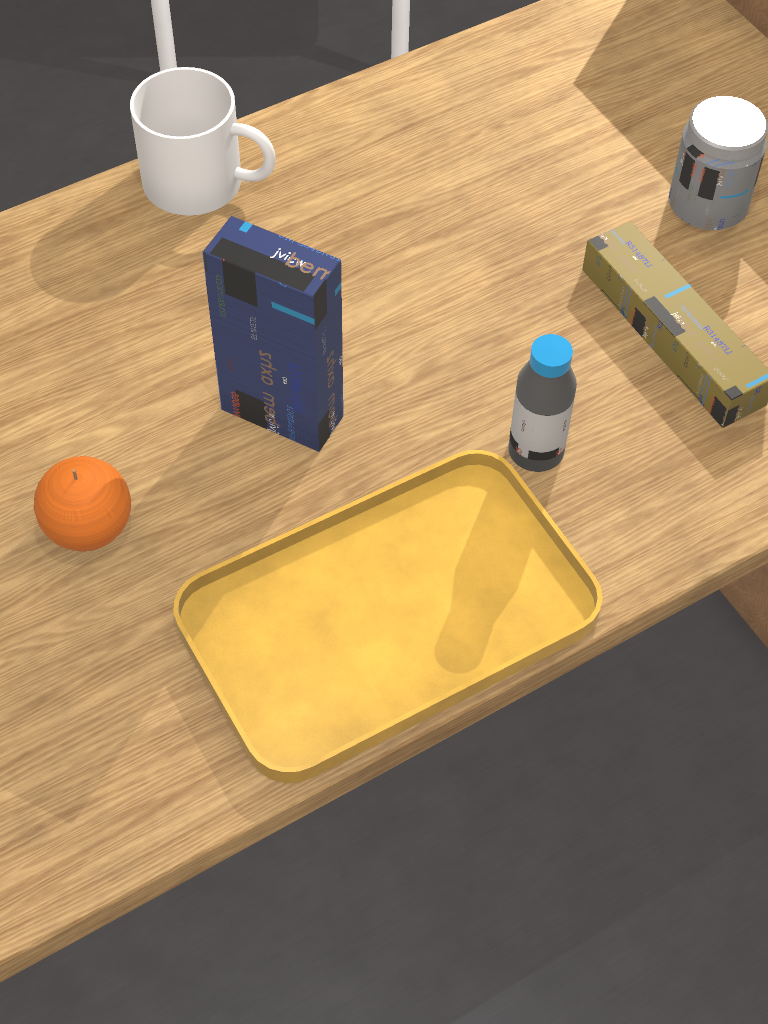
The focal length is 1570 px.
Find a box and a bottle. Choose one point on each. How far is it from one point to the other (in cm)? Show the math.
Box: at (677, 324), depth ≈ 125.3 cm
Bottle: at (543, 405), depth ≈ 114.7 cm
Gap in the image plane ≈ 13.8 cm
Depth gap = 125.3 - 114.7 = 10.6 cm
Total distance = √(gap in the image plane² + depth gap²) = √(13.8² + 10.6²) = 17.4 cm
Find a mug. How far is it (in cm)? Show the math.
Location: (197, 159)
Edge pixels: (148, 77), (229, 201)
Apparent size = √((229 - 148)² + (201 - 77)²) = 148 px
Real size ≈ 12.4 cm
Distance from the camera = focal length · real size / apparent size = 1570 · 12.4 / 148 = 131.5 cm
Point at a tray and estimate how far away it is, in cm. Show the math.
Location: (384, 613)
Edge pixels: (214, 696), (553, 521)
Apparent size = √((553 - 214)² + (696 - 521)²) = 382 px
Real size ≈ 28.5 cm
Distance from the camera = focal length · real size / apparent size = 1570 · 28.5 / 382 = 117.1 cm
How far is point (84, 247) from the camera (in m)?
1.341
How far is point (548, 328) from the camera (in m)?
1.297
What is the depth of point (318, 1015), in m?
1.760
